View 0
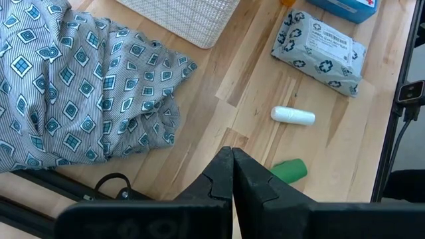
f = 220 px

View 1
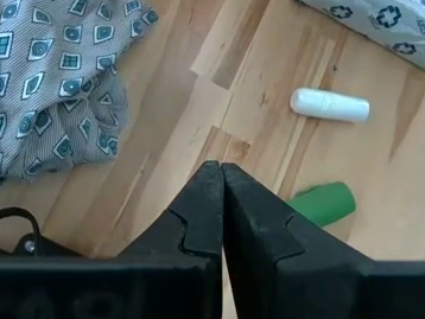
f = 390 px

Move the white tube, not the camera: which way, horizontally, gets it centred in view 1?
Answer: Left.
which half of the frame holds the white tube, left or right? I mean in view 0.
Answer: Right.
